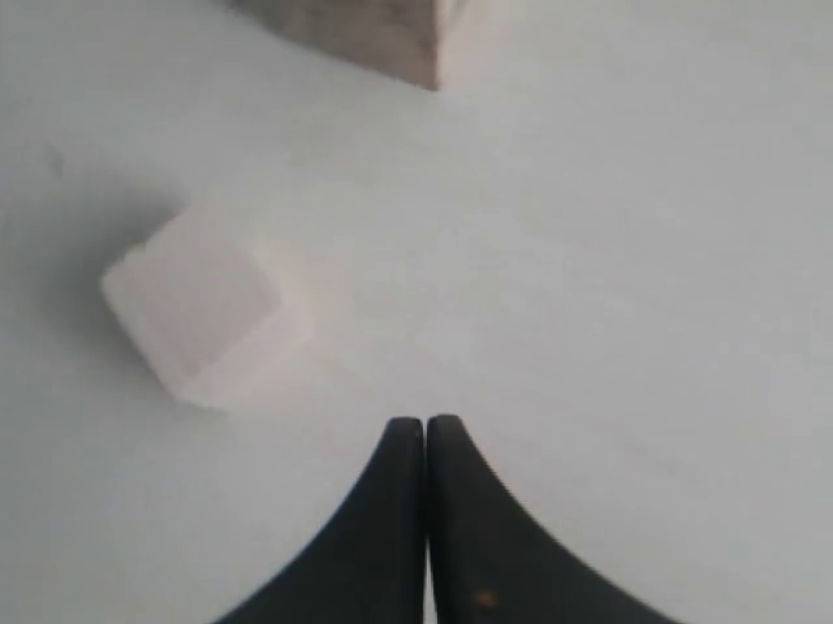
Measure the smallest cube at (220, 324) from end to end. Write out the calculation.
Actual size ~ 7.3 cm
Endpoints: (156, 234), (260, 380)
Size in pixels = sqrt((260 - 156)**2 + (380 - 234)**2) = 179 px
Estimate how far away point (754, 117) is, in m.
0.274
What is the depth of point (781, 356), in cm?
24.9
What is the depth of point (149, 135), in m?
0.299
